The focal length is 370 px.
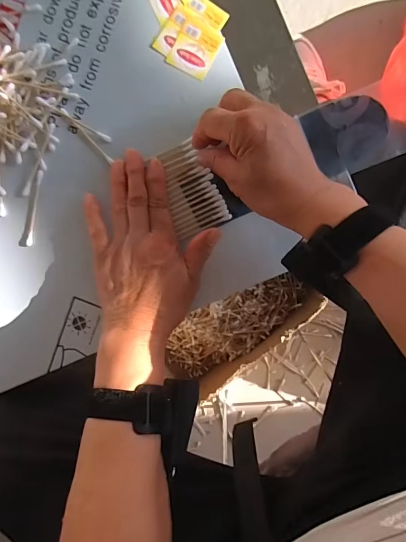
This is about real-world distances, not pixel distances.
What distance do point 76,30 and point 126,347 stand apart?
0.972 ft

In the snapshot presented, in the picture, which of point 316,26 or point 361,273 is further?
point 316,26

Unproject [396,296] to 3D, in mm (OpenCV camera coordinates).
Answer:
(125, 16, 239)

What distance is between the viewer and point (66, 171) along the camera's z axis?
0.355m

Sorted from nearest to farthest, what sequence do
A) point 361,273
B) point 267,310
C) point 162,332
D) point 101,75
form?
point 361,273 < point 162,332 < point 101,75 < point 267,310

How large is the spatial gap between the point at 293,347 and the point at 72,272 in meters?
0.575

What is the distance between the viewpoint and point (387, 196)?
35.4 centimetres

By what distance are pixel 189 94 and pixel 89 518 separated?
34.5cm

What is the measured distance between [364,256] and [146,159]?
21.2 cm

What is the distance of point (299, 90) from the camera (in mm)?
340

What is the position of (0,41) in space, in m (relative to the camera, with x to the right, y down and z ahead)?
(-0.188, -0.213, 0.343)

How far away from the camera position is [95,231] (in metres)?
0.340

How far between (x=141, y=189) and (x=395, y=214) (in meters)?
0.237

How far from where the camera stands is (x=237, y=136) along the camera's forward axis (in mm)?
268

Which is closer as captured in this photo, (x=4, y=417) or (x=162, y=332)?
(x=162, y=332)

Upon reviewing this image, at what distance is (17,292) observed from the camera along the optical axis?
1.209 feet

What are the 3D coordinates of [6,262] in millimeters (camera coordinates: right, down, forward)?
(-192, -8, 364)

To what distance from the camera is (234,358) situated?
0.751 metres

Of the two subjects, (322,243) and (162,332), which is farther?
(162,332)

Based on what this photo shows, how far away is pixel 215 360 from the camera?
2.603 feet

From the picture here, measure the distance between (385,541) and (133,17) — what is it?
1.507ft

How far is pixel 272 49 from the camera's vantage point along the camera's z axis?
0.338 meters

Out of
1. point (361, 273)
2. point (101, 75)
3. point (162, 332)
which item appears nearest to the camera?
point (361, 273)
